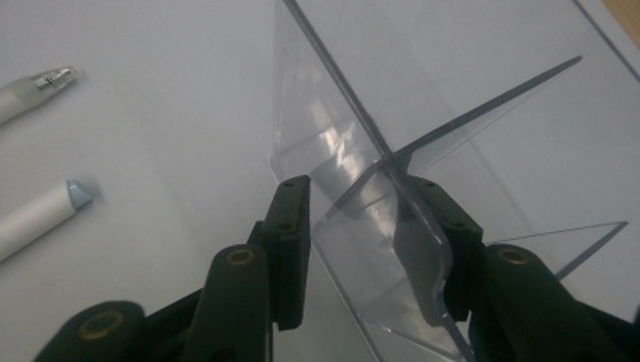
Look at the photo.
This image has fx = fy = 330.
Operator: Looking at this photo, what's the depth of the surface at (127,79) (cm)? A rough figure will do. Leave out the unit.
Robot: 16
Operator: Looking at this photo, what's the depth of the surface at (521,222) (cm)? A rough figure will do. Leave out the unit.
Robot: 17
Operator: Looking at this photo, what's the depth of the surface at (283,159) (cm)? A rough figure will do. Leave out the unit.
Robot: 15
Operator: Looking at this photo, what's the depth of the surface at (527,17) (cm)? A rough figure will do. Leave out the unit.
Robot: 22
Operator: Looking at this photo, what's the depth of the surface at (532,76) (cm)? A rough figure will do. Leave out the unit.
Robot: 20
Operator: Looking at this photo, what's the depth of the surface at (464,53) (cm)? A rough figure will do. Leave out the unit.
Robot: 20
